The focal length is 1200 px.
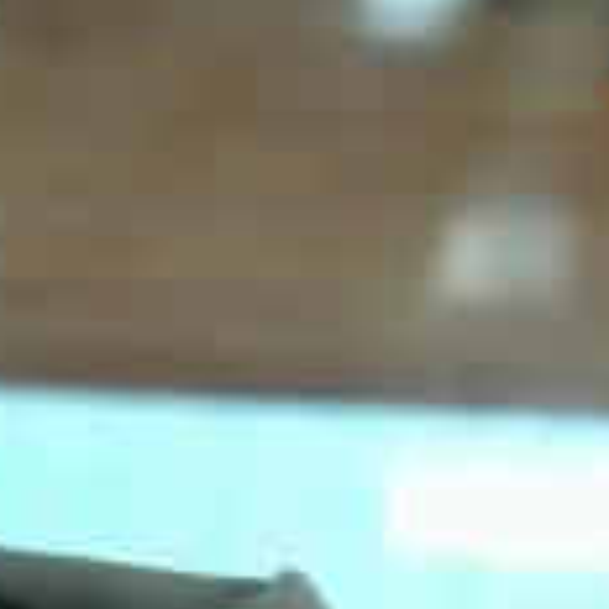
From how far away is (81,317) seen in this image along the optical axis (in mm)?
701

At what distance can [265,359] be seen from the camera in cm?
70.9

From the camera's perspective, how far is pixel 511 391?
72.2 cm

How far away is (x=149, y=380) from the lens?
69.9 centimetres

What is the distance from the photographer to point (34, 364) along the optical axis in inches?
27.21

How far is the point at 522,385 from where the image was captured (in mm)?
723
